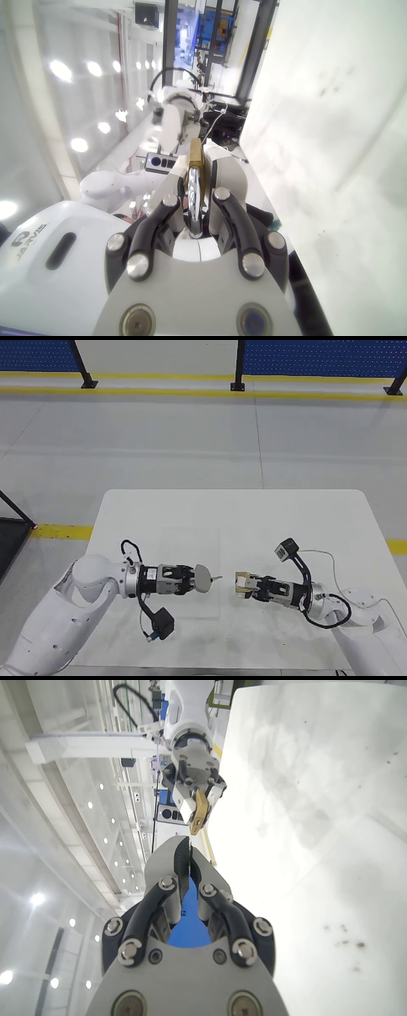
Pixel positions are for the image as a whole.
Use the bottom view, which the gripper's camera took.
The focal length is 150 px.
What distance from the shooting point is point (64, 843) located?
4153 mm

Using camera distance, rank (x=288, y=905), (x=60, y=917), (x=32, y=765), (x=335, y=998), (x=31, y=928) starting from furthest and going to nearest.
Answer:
(x=60, y=917) → (x=31, y=928) → (x=32, y=765) → (x=288, y=905) → (x=335, y=998)

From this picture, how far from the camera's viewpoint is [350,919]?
17.3 cm

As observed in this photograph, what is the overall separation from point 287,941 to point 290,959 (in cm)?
3.3

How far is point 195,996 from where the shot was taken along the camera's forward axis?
47 millimetres

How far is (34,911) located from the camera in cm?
312.0

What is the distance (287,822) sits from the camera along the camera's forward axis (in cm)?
28.1

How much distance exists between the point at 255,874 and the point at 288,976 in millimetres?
216

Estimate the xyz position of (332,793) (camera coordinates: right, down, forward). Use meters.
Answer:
(0.192, -0.077, 0.197)

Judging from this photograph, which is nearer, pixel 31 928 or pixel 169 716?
pixel 169 716

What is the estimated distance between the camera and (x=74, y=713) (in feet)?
11.41

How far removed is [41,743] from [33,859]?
8.017 ft

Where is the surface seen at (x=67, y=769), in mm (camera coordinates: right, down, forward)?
(-3127, -2029, 3627)

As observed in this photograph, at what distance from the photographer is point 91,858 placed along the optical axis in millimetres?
4764

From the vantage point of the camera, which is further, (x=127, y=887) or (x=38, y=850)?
(x=127, y=887)

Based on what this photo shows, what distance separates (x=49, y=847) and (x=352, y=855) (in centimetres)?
515.1

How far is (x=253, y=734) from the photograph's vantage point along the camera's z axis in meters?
0.38
